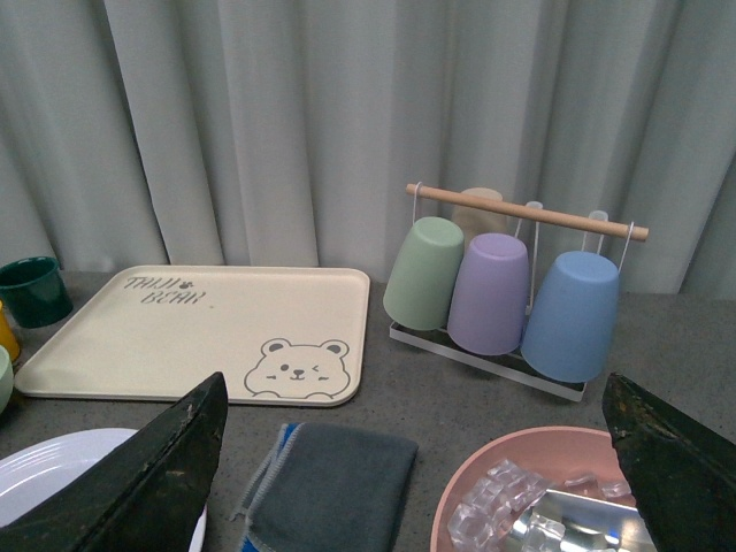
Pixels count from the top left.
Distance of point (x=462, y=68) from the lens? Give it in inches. That's 22.3 inches.
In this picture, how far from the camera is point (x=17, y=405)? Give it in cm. Roughly 48.6 centimetres.
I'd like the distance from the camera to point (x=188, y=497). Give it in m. Close to 0.082 metres.
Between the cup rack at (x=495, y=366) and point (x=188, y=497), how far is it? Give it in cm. Straight line: 46.1 centimetres.
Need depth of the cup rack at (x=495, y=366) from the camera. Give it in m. 0.506 metres or so.
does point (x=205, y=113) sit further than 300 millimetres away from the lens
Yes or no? yes
